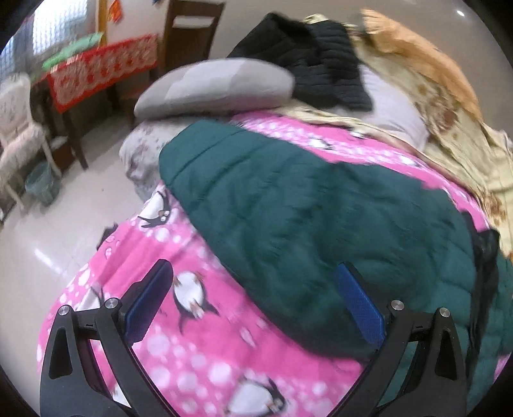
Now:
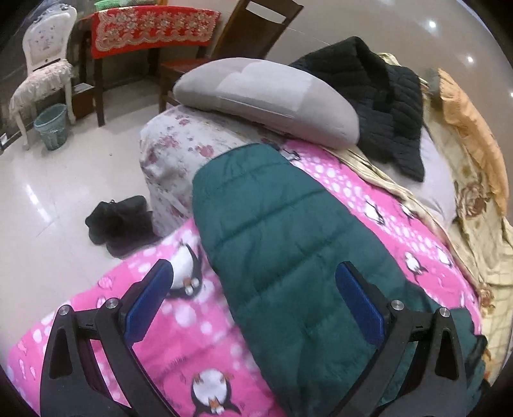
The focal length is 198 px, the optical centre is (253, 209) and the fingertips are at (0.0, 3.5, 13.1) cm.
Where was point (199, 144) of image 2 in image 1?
[163, 141]
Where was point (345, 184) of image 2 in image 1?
[287, 130]
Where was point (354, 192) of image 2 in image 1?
[297, 133]
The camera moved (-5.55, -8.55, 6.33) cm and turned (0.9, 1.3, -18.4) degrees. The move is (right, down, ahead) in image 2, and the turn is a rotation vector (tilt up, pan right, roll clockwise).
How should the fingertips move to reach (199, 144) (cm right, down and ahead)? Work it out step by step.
Match in image 1: (163, 141)
Lens distortion: too large to triangulate
Depth ≈ 31.1 cm
Right of the camera ≈ -9.1 cm
Down from the camera ≈ -11.0 cm
From the fingertips = (right, down, depth) - fingertips = (-9.1, -11.0, 31.1) - (0.0, 3.5, 13.1) = (-9.1, -14.5, 18.0) cm
Between the fingers? no
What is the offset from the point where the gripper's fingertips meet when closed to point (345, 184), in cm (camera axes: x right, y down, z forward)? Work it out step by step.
Match in image 1: (287, 130)
Lens distortion: too large to triangulate
Depth ≈ 32.4 cm
Right of the camera ≈ 16.4 cm
Down from the camera ≈ -4.5 cm
From the fingertips = (right, down, depth) - fingertips = (16.4, -4.5, 32.4) - (0.0, 3.5, 13.1) = (16.4, -8.0, 19.3) cm
Between the fingers? no
